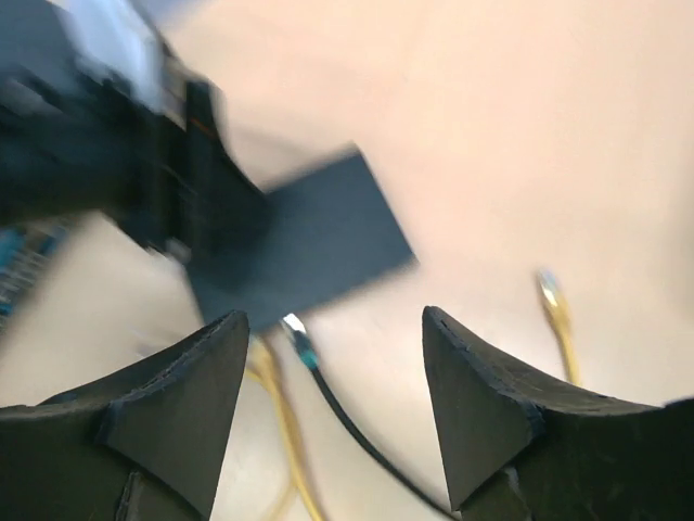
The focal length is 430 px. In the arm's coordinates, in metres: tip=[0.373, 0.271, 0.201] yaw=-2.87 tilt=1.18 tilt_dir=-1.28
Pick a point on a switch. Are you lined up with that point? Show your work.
Switch: pixel (315, 239)
Where the gripper would land if lowered straight down: (357, 361)
Gap right in the picture ≈ -0.028 m
Gap up in the picture ≈ 0.085 m
Picture right, in the arm's axes = (cos(yaw), sin(yaw)) = (cos(-2.87), sin(-2.87)) = (-0.963, -0.268)
Picture up, in the arm's axes = (-sin(yaw), cos(yaw)) = (0.268, -0.963)
Move = gap right · picture right + gap up · picture up = -0.028 · (-0.963, -0.268) + 0.085 · (0.268, -0.963) = (0.050, -0.074) m
New position = tip + move = (0.373, 0.271) + (0.050, -0.074) = (0.423, 0.197) m
Distance to move = √(0.050² + (-0.074)²) = 0.089 m
Lined up (within 0.02 m)? 0.089 ≥ 0.02, so no
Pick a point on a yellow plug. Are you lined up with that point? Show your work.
Yellow plug: pixel (551, 293)
Where the gripper would land if lowered straight down: (357, 361)
Gap right in the picture ≈ 0.146 m
Gap up in the picture ≈ 0.047 m
Picture right, in the arm's axes = (cos(yaw), sin(yaw)) = (cos(-2.87), sin(-2.87)) = (-0.963, -0.268)
Picture up, in the arm's axes = (-sin(yaw), cos(yaw)) = (0.268, -0.963)
Move = gap right · picture right + gap up · picture up = 0.146 · (-0.963, -0.268) + 0.047 · (0.268, -0.963) = (-0.128, -0.084) m
New position = tip + move = (0.373, 0.271) + (-0.128, -0.084) = (0.245, 0.187) m
Distance to move = √((-0.128)² + (-0.084)²) = 0.153 m
Lined up (within 0.02 m)? 0.153 ≥ 0.02, so no
